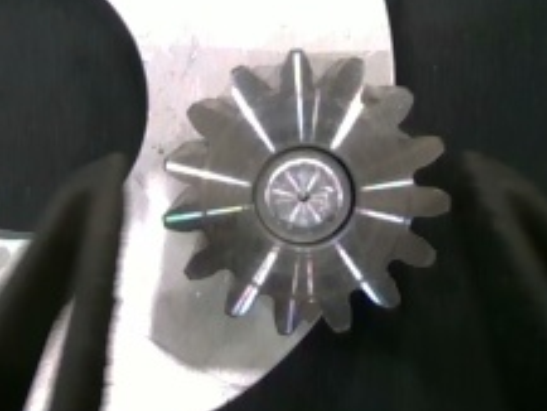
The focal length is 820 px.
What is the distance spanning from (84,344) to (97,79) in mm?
76

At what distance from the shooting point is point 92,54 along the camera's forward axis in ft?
0.498

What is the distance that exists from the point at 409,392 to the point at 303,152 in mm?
67

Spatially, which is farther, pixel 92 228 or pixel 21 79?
pixel 21 79

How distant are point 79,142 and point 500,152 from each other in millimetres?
79

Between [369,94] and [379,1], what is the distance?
0.032 meters

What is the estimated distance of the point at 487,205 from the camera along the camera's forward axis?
0.111m

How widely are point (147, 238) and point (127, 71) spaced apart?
0.031 m

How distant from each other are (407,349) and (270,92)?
67mm

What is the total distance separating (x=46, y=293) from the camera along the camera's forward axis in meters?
0.095

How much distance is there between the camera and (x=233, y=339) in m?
0.154

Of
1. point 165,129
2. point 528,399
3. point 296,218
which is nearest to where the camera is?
point 528,399

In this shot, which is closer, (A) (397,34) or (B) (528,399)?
(B) (528,399)

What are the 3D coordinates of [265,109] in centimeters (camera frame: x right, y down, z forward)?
(-0.1, -1.4, 11.8)

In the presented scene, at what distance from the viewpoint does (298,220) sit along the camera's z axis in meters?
0.118

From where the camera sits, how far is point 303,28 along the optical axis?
0.473 feet

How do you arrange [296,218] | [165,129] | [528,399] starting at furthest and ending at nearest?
[165,129], [296,218], [528,399]

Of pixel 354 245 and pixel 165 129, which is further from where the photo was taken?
pixel 165 129

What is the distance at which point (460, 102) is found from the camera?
153 mm

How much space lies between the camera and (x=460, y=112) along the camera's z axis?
0.153 m

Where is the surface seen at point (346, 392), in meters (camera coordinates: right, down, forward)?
(0.014, 0.037, 0.163)

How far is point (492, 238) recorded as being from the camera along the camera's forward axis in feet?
0.351

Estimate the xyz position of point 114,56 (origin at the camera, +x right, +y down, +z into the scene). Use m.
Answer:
(-0.030, -0.028, 0.152)
